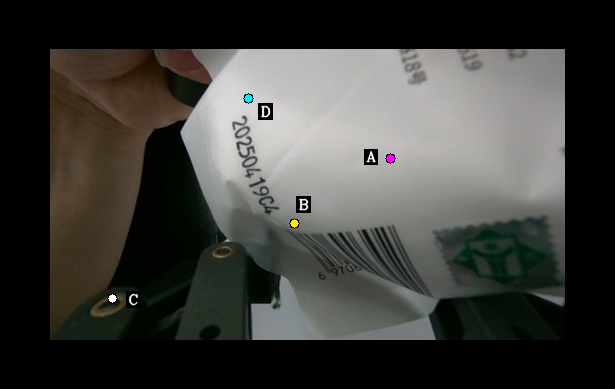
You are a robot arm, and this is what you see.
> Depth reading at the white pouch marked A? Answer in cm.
In camera coordinates, the white pouch marked A has a depth of 4.8 centimeters.
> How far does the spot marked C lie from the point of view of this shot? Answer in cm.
The image puts the spot marked C at a depth of 6.2 centimeters.
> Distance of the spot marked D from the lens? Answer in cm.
The spot marked D sits 6.2 centimeters from the camera.
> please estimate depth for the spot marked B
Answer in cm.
The z-distance from the camera to the spot marked B is 6.3 centimeters.
